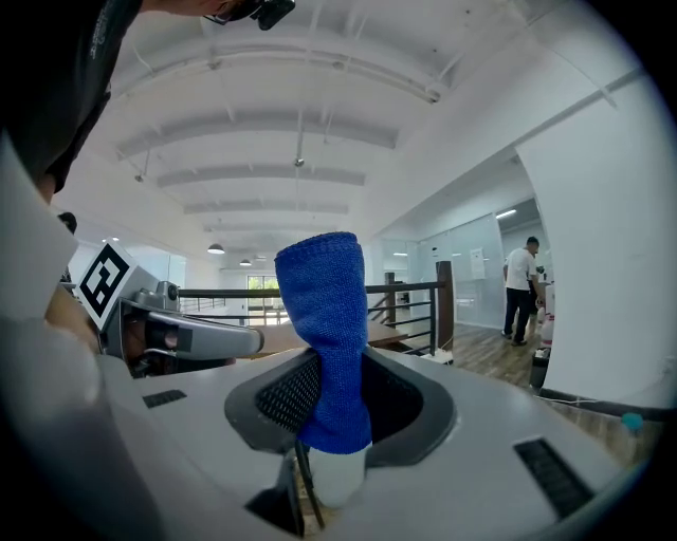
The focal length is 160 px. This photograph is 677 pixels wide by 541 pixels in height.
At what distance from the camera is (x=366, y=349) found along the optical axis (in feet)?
0.335

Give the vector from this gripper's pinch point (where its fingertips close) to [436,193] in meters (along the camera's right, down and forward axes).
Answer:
(1.268, -1.070, 1.693)

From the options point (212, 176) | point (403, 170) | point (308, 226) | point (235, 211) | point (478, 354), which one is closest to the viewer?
point (478, 354)

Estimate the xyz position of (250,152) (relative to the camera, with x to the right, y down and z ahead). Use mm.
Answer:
(-1878, -2492, 2651)

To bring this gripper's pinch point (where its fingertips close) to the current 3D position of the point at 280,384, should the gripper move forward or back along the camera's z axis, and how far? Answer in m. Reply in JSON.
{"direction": "back", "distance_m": 0.038}

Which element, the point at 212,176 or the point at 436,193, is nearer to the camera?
the point at 436,193

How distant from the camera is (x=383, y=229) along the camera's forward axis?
3.220 meters

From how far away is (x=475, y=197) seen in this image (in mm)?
2686

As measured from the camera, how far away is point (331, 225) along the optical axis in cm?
603.6

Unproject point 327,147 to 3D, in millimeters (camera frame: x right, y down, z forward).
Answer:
(-248, -2460, 2712)

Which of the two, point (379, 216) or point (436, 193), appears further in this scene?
point (379, 216)

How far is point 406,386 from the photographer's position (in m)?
0.066

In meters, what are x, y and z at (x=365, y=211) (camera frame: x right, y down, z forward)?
(0.660, -1.542, 3.979)

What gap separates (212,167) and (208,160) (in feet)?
0.872

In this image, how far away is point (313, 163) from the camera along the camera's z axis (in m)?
3.192

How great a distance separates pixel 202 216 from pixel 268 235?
261.0 cm

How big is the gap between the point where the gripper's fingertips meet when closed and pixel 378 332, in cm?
92.1

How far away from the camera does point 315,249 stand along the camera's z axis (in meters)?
0.096

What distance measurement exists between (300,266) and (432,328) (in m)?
2.053

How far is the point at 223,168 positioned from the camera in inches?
113.86

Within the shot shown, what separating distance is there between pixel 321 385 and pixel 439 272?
216.5 centimetres

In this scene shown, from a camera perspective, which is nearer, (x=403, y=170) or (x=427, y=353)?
(x=427, y=353)

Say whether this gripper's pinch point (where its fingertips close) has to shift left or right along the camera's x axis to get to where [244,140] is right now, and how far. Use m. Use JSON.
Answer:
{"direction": "left", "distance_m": 1.812}

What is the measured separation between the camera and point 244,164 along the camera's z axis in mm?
2940

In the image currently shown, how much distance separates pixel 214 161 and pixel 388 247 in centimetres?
499.4

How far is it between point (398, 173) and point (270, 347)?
3094 mm

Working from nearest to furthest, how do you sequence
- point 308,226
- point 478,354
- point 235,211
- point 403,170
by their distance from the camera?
point 478,354
point 403,170
point 235,211
point 308,226
